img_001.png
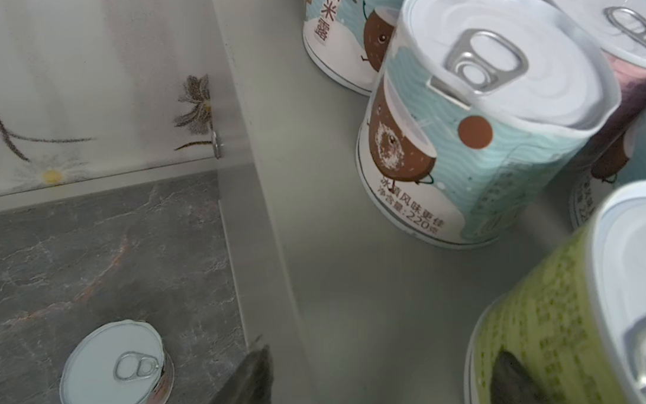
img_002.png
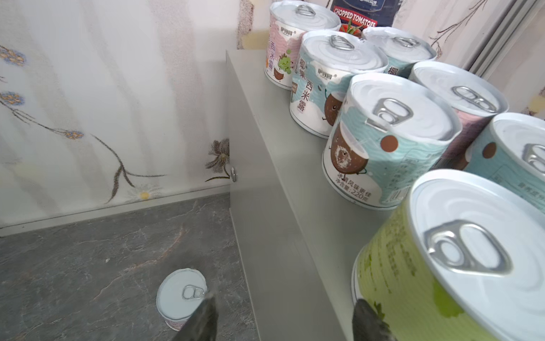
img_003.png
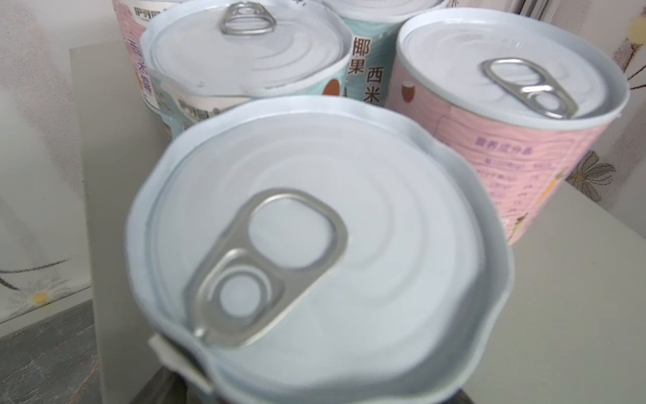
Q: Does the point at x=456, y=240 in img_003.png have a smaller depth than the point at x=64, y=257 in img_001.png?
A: yes
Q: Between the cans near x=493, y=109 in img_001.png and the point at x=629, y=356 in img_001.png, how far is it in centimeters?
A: approximately 5.5 cm
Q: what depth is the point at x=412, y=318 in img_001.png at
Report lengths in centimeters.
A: approximately 13.0 cm
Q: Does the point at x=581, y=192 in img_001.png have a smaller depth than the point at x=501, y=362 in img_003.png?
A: no
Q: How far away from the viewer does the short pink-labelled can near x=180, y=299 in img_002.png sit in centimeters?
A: approximately 38.2 cm
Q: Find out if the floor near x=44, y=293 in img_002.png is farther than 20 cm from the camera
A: yes
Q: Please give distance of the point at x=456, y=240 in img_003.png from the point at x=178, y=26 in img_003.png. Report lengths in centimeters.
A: approximately 11.8 cm
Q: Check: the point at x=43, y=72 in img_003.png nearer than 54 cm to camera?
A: yes
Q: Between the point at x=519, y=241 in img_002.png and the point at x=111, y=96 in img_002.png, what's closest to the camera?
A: the point at x=519, y=241 in img_002.png
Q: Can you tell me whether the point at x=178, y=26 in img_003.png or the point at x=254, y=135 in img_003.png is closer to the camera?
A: the point at x=254, y=135 in img_003.png
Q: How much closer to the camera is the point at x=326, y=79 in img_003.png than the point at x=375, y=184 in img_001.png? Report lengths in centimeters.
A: 3.9 cm
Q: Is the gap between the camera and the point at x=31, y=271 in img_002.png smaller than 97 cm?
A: yes
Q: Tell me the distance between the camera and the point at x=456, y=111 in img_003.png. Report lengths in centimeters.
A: approximately 10.4 cm
